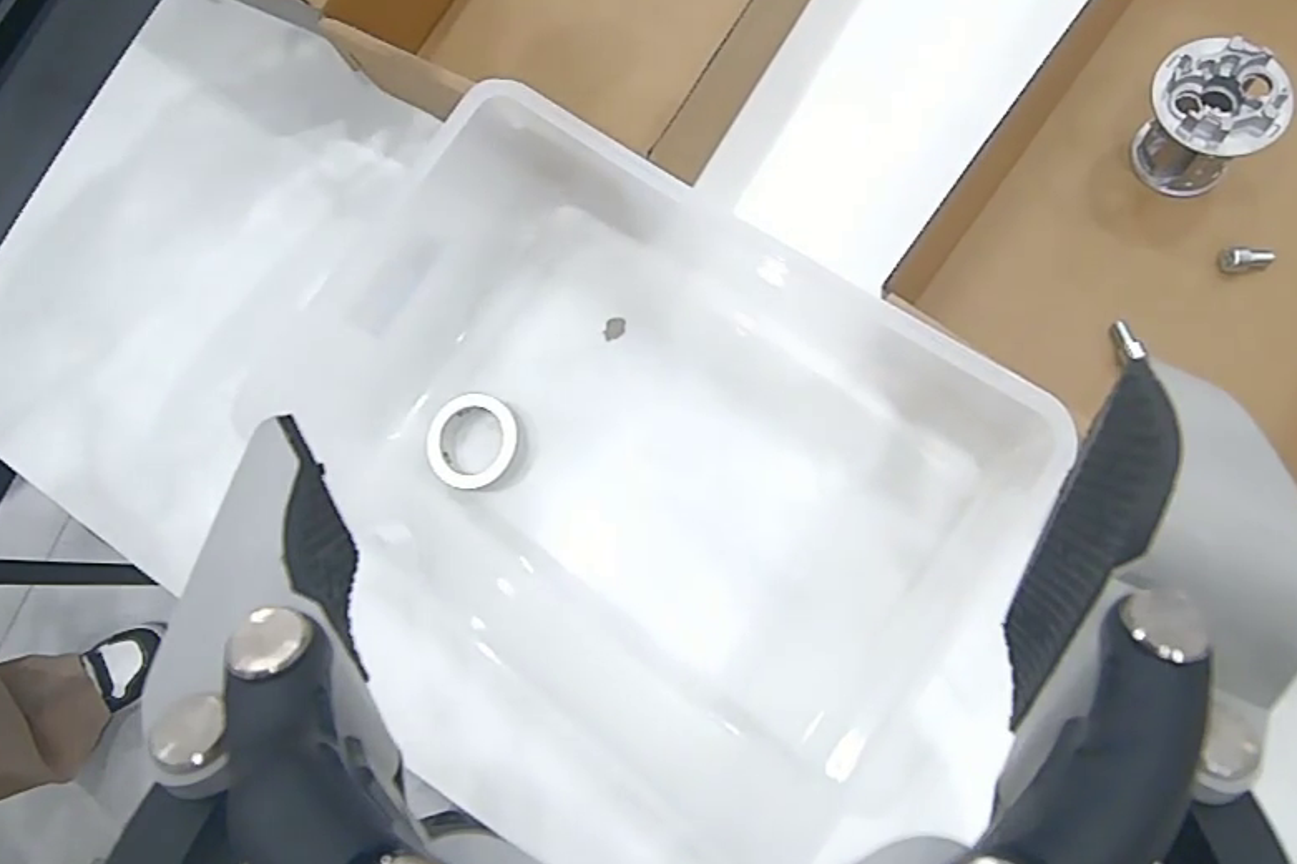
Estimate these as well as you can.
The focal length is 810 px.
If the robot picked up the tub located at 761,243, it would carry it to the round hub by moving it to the right in the frame.
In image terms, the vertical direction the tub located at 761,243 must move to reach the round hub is up.
